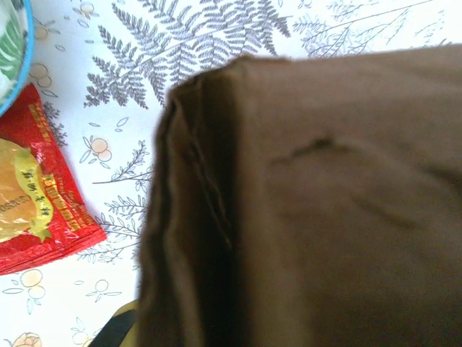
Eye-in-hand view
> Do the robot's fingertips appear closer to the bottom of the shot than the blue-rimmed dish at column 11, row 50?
yes
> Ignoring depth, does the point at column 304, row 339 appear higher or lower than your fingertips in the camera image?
lower
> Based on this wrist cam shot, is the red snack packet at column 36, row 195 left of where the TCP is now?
yes
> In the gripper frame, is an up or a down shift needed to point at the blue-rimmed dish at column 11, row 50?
up
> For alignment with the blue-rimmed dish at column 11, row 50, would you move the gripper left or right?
left
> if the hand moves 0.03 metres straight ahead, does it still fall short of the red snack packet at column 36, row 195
yes
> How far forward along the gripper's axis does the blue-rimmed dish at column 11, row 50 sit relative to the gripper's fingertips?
~11.0 centimetres
